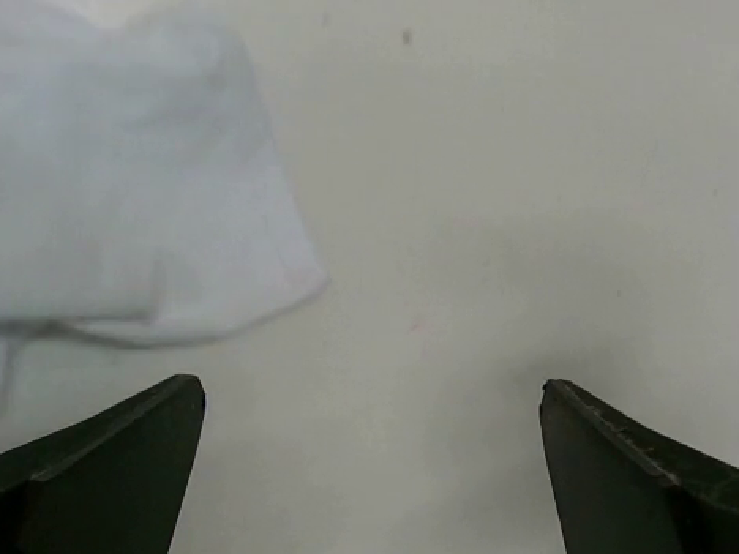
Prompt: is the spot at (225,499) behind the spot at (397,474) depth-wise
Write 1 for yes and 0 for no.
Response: 0

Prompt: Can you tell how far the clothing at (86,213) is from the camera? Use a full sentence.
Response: Relative to the camera, the clothing at (86,213) sits at a depth of 29.8cm.

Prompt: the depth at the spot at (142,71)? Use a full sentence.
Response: The picture puts the spot at (142,71) at a depth of 31.0cm.

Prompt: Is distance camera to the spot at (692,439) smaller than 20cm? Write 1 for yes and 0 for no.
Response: 0

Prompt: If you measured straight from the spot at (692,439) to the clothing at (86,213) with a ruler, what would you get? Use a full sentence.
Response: The distance of the spot at (692,439) from the clothing at (86,213) is about 54.5cm.

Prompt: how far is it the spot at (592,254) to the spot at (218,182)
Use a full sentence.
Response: Between the spot at (592,254) and the spot at (218,182), the distance is 29.6cm.

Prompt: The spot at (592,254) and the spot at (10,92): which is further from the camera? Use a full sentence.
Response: When the spot at (592,254) and the spot at (10,92) are compared by camera distance, the farther is the spot at (592,254).

